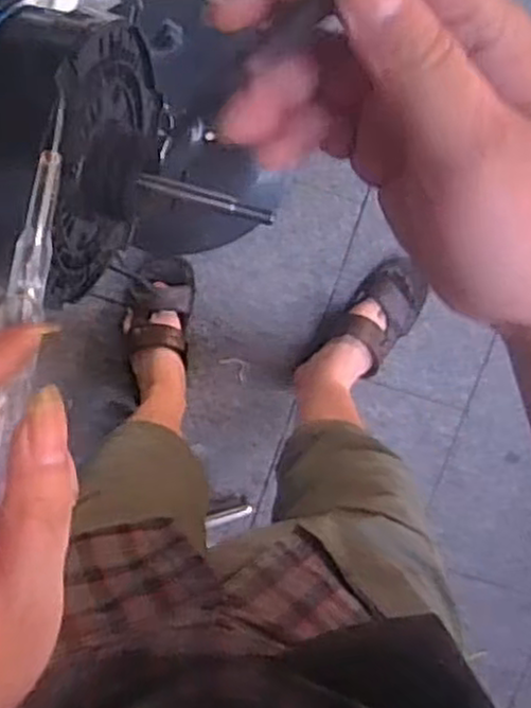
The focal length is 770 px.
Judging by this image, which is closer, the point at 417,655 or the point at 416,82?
the point at 416,82

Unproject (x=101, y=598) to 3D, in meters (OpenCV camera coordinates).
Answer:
(-0.124, 0.182, 0.605)

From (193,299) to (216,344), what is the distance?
99 mm

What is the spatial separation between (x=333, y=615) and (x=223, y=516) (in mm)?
910

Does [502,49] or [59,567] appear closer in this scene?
[502,49]

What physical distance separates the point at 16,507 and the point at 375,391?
4.152ft

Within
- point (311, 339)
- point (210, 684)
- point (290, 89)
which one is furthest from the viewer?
point (311, 339)

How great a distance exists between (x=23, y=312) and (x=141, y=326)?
3.742 feet

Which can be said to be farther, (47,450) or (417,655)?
(417,655)

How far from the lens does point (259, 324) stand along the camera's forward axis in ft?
4.706

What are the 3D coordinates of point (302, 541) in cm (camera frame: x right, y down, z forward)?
(3.1, 15.4, 66.1)

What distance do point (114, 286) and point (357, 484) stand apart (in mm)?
725

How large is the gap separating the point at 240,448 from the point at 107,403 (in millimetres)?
302

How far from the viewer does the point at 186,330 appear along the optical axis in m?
1.436

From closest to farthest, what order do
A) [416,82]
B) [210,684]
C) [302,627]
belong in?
[416,82] → [210,684] → [302,627]

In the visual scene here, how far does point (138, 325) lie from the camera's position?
138.5cm

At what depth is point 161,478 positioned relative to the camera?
862 millimetres

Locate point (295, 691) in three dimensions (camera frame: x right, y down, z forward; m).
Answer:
(0.015, 0.165, 0.398)

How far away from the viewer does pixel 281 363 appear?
1.447 meters

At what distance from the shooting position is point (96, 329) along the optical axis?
1.545 m

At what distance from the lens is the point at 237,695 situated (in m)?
0.391

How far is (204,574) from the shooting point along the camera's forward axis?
1.989 feet

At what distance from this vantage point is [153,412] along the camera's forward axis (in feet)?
4.074
